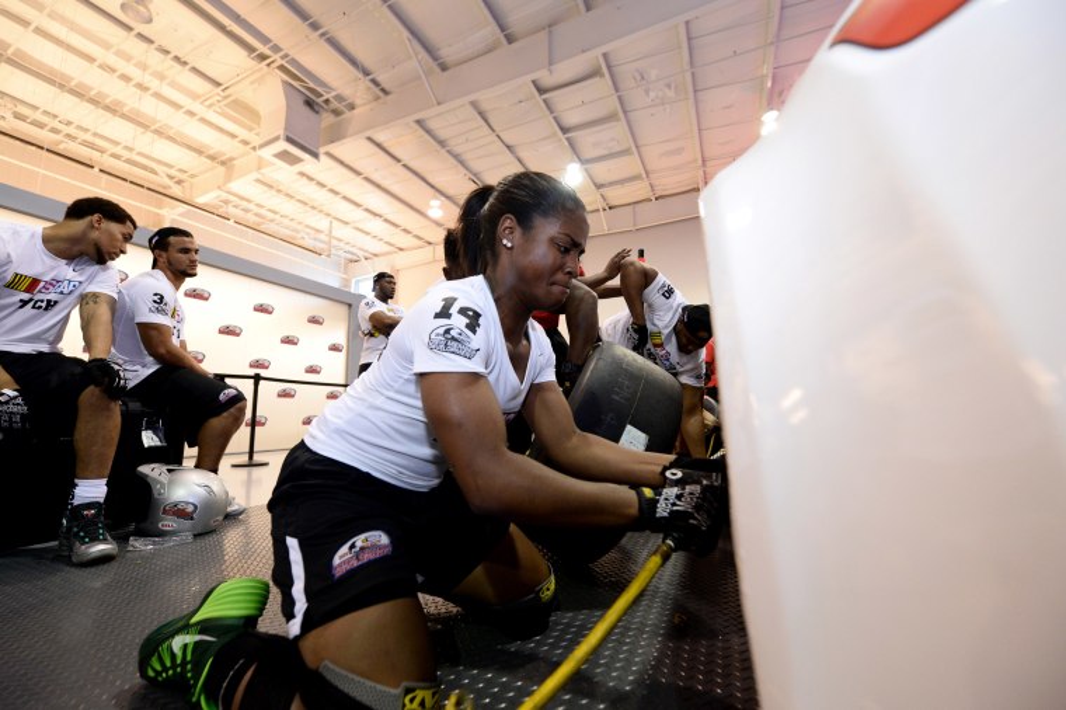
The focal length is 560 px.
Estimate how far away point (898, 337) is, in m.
0.57
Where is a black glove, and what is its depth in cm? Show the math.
Location: (686, 510)
Edges: (638, 504), (725, 512)
Span in pixels = sqrt((725 - 638)^2 + (512 - 504)^2) = 87 px
True span ≈ 16.2 cm
Distance from the camera = focal length * true span / span in pixels = 560 * 16.2 / 87 = 104.3 cm
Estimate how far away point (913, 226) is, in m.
0.58
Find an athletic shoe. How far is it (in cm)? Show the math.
Location: (201, 636)
Edges: (149, 682), (265, 580)
Span in pixels = sqrt((265 - 149)^2 + (682 - 580)^2) = 154 px
True span ≈ 30.4 cm
Distance from the camera = focal length * true span / span in pixels = 560 * 30.4 / 154 = 110.5 cm
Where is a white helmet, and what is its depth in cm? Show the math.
Location: (183, 500)
Edges: (152, 497), (226, 504)
Span in pixels = sqrt((226 - 152)^2 + (504 - 497)^2) = 74 px
True span ≈ 26.6 cm
Distance from the camera = focal length * true span / span in pixels = 560 * 26.6 / 74 = 201.3 cm
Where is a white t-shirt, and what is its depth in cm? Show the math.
Location: (397, 397)
Edges: (335, 459), (532, 322)
Span in pixels = sqrt((532 - 335)^2 + (459 - 322)^2) = 240 px
True span ≈ 50.3 cm
Distance from the camera = focal length * true span / span in pixels = 560 * 50.3 / 240 = 117.4 cm
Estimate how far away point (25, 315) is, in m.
1.95
